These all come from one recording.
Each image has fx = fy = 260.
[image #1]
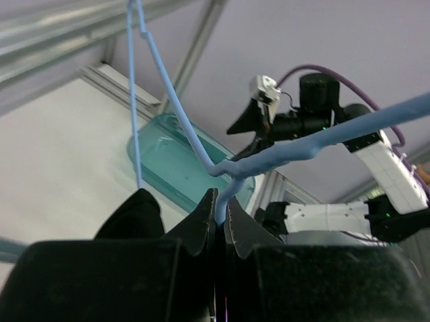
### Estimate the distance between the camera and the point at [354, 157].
87.8cm

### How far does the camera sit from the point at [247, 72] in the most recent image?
82.4cm

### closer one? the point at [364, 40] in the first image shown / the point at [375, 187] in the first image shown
The point at [364, 40] in the first image shown

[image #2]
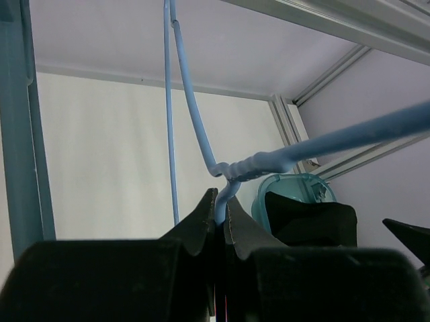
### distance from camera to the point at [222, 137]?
70.9cm

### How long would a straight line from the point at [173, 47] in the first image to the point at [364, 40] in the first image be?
56.1cm

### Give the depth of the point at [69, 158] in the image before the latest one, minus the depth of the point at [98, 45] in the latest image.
10.9cm

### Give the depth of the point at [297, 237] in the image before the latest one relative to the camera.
86.9cm

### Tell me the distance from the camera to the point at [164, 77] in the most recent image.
69.3cm

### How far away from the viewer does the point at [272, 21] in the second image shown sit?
60.6cm

